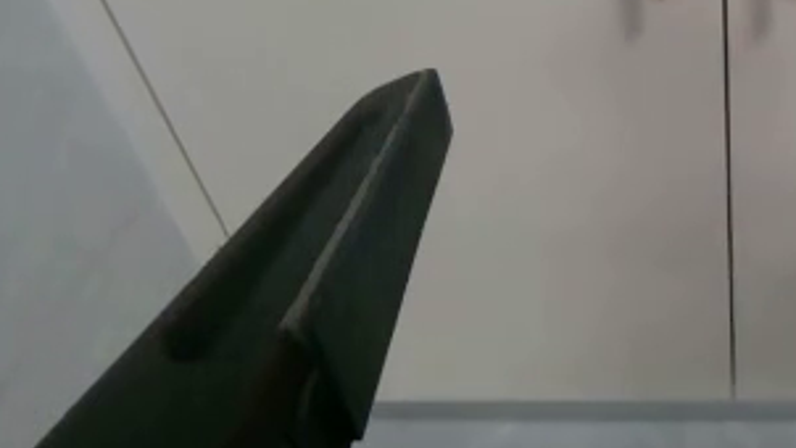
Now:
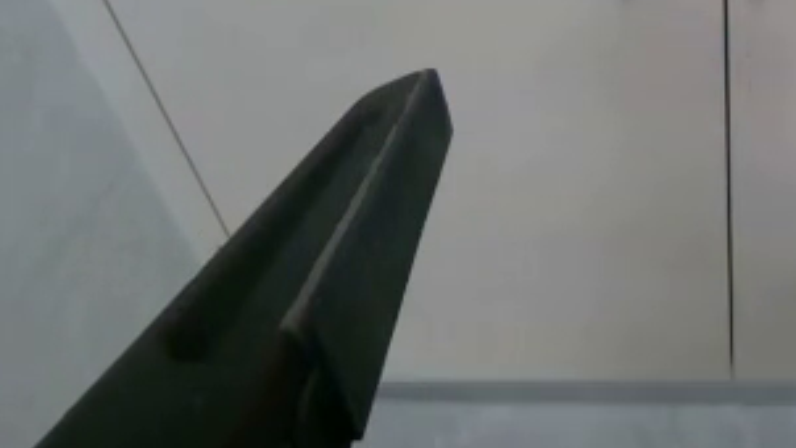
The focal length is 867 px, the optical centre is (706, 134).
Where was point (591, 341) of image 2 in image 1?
[596, 362]
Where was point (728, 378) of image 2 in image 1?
[730, 395]
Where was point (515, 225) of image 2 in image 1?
[521, 252]
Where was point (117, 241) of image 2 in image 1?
[134, 271]
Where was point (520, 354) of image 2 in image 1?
[526, 375]
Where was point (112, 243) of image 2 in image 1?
[129, 274]
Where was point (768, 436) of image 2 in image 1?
out of view
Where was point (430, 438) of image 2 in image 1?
out of view
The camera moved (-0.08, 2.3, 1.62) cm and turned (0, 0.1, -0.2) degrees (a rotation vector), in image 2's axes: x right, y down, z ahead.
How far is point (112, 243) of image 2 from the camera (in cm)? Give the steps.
In image 1: (129, 274)
Lens distortion: too large to triangulate
Estimated depth: about 59.2 cm
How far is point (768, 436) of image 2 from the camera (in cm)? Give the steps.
In image 1: out of view, so can't triangulate
Estimated depth: about 83.9 cm
